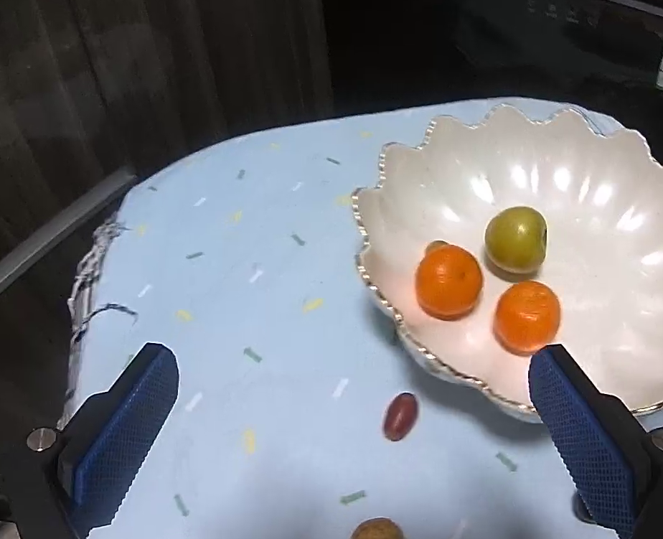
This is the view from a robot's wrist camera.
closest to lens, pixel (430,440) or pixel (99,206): Pixel (430,440).
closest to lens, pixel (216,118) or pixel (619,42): Pixel (619,42).
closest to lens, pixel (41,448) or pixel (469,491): Pixel (41,448).
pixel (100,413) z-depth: 7.7 cm.
